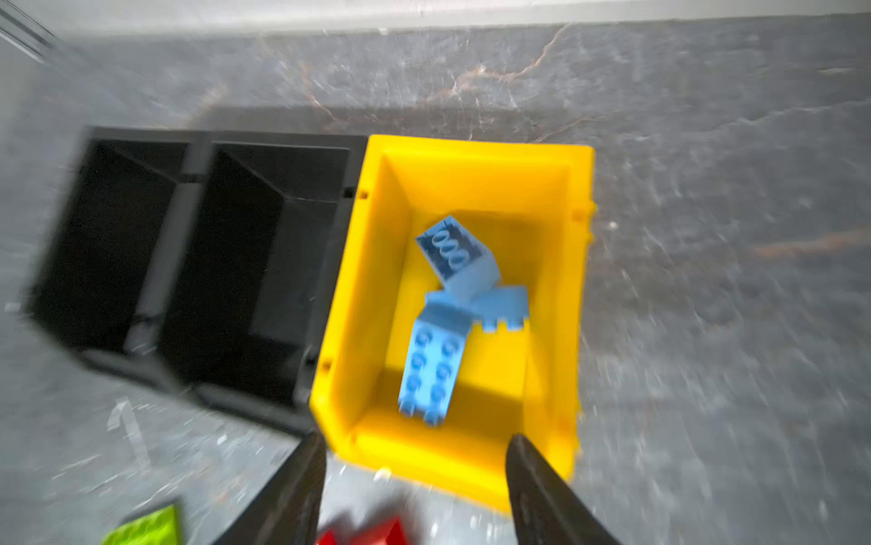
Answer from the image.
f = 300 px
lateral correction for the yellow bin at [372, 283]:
Left
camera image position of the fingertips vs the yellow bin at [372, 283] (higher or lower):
Lower
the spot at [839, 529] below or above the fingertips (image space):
Below
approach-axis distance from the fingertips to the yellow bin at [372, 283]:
3.8 inches
